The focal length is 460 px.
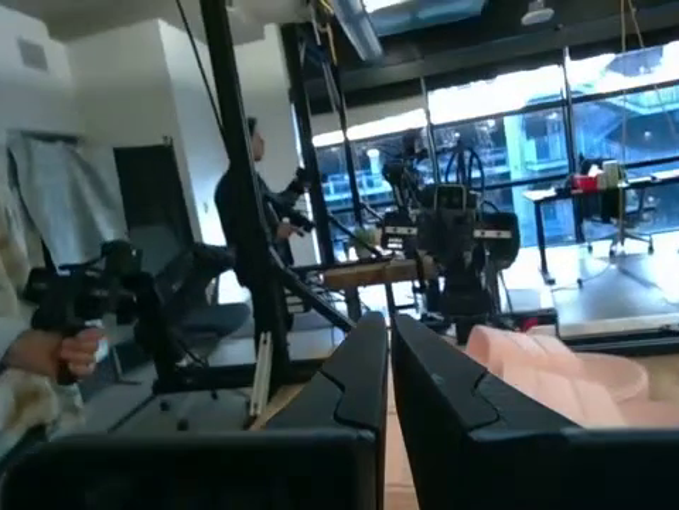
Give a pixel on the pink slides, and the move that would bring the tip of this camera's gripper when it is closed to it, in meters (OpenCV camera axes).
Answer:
(555, 371), offset (0.137, 0.064, 0.208)

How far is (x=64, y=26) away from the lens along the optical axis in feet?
12.058

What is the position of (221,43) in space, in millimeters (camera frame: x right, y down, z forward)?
(-199, -358, 779)

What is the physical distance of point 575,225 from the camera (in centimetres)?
441.3

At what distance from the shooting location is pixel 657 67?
419.8 centimetres

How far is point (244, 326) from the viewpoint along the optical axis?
9.067 feet

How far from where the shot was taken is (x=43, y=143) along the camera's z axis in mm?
3044

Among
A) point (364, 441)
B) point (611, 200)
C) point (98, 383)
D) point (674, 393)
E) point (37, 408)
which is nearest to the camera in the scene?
point (364, 441)

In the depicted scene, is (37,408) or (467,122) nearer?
(37,408)

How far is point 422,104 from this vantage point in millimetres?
4573

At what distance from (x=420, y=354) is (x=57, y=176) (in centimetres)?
362.2

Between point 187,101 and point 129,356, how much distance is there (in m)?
2.103

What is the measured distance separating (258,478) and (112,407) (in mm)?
3536

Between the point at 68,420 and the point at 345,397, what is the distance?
3.281 m

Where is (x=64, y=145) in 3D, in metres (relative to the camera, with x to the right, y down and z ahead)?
(-1.942, -0.776, 3.289)

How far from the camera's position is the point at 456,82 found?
4497 mm

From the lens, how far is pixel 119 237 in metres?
3.509

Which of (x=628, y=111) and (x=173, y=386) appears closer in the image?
(x=173, y=386)
